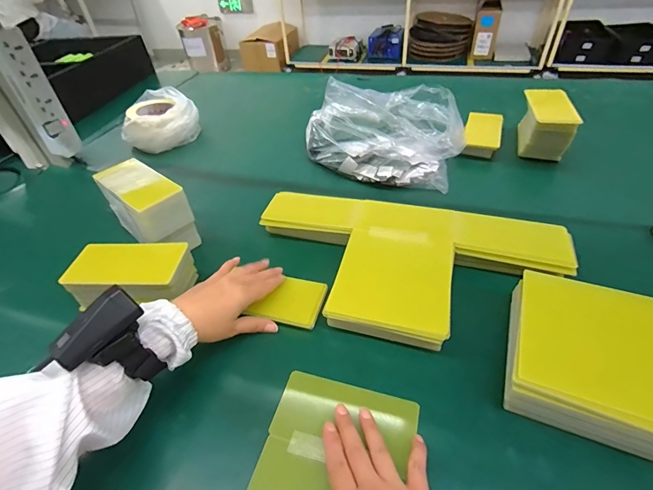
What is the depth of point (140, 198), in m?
0.52
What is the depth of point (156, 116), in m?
0.80
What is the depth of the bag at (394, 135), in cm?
72.2
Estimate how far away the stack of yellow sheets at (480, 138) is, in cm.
73.0
